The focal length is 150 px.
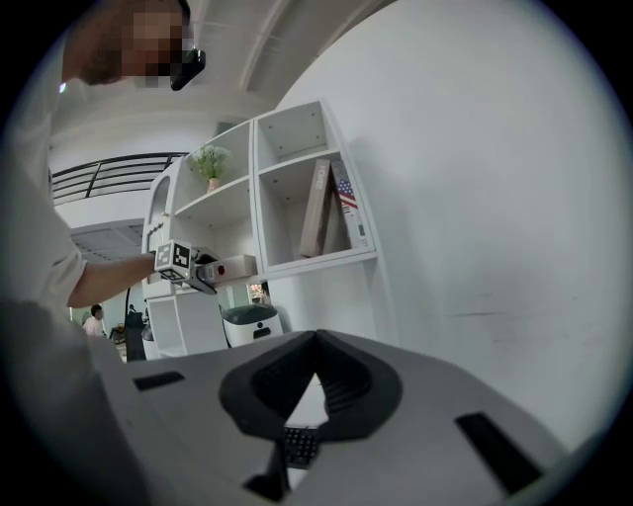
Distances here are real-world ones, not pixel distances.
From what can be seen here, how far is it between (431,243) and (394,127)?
462mm

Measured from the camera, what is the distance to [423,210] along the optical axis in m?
0.398

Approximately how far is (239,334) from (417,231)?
4.670 feet

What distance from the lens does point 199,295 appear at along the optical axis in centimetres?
51.6

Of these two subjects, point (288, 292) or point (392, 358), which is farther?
point (288, 292)

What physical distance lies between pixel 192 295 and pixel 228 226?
0.356 m

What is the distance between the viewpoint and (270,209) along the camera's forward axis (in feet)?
1.505

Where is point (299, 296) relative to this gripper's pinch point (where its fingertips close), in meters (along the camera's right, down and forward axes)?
(-0.148, 0.311, 1.070)

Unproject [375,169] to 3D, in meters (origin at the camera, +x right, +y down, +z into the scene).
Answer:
(0.237, -0.346, 0.551)

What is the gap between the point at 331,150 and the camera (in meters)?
0.386

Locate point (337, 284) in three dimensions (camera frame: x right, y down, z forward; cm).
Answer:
(10.5, 17.2, 78.7)

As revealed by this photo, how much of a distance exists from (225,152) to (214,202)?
0.252 m

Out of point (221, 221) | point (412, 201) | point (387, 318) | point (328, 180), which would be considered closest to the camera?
point (387, 318)

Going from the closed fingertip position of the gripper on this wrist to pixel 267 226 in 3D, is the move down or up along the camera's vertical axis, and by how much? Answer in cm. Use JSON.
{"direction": "up", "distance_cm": 12.7}

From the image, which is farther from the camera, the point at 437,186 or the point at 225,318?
the point at 225,318

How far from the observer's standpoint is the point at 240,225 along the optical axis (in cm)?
65.5

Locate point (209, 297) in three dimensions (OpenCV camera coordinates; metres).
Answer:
(-0.488, 0.204, 0.565)

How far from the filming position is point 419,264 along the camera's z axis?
0.420 metres

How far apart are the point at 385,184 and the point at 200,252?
66.9cm

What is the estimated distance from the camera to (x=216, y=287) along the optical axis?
39.0cm

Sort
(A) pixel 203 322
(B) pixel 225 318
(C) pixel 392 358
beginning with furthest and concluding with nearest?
(B) pixel 225 318 > (A) pixel 203 322 > (C) pixel 392 358

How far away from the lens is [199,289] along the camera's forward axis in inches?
13.66

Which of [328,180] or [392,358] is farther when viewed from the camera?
[328,180]

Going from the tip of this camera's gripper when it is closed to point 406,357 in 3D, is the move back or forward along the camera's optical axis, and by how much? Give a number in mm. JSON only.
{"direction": "back", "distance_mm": 45}

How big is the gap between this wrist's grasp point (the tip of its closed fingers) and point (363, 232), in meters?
0.279

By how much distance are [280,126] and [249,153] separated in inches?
8.81

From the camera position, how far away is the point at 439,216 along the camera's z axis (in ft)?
1.177
